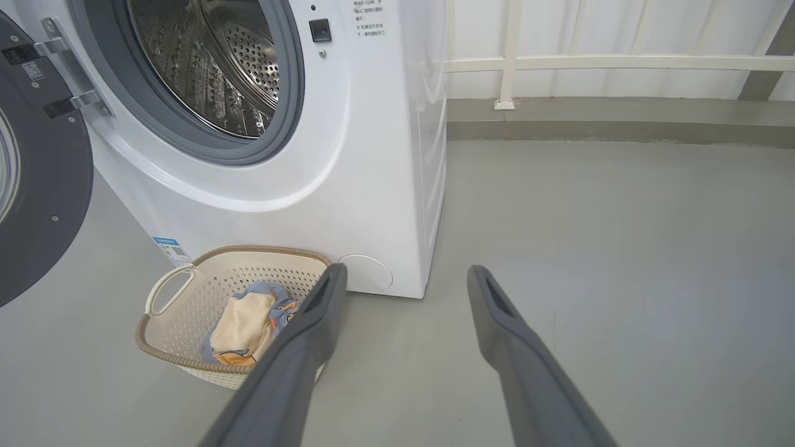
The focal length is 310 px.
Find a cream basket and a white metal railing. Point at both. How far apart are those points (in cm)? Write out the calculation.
Cream basket: at (172, 329), depth ≈ 49.0 cm
White metal railing: at (697, 61), depth ≈ 88.5 cm
Gap across the image ≈ 145.2 cm
Depth gap = 88.5 − 49.0 = 39.5 cm
Distance = √(gap across the image² + depth gap²) = √(145.2² + 39.5²) = 150.5 cm
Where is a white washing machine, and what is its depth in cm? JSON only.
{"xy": [258, 106], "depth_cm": 55.4}
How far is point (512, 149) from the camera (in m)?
1.026
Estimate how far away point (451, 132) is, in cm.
108.6
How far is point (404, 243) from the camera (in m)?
0.480
